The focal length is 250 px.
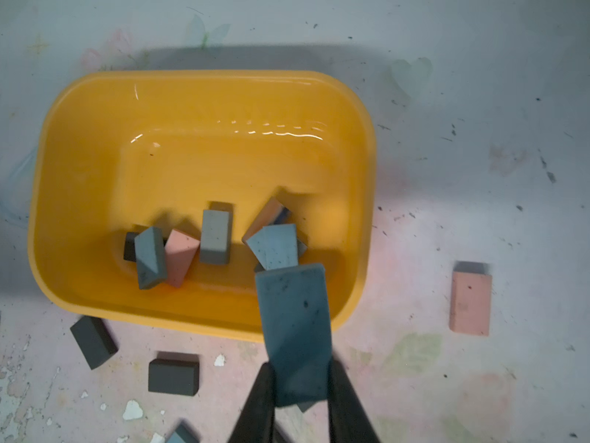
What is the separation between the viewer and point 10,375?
0.840 ft

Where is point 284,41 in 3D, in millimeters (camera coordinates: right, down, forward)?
(-10, -159, 240)

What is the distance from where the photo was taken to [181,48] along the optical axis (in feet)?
0.839

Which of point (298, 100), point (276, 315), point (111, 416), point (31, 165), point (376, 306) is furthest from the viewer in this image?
point (31, 165)

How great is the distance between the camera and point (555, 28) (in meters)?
0.209

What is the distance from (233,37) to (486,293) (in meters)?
0.308

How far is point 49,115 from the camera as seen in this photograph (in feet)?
0.616

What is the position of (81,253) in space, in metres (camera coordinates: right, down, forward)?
(-0.184, 0.026, 0.212)

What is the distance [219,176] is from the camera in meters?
0.234

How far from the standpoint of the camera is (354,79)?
228 mm

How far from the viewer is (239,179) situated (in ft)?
0.757

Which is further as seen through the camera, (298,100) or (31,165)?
(31,165)

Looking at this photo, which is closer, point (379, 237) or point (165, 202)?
point (379, 237)

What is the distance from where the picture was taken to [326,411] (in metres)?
0.209

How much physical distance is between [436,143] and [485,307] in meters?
0.128

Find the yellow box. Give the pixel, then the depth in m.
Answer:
(91, 160), 0.219 m

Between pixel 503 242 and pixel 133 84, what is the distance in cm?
31.3

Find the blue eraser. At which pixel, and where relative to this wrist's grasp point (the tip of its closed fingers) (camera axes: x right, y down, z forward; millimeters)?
[293, 325], offset (-1, -20, -9)

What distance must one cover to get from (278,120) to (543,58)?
0.223 metres
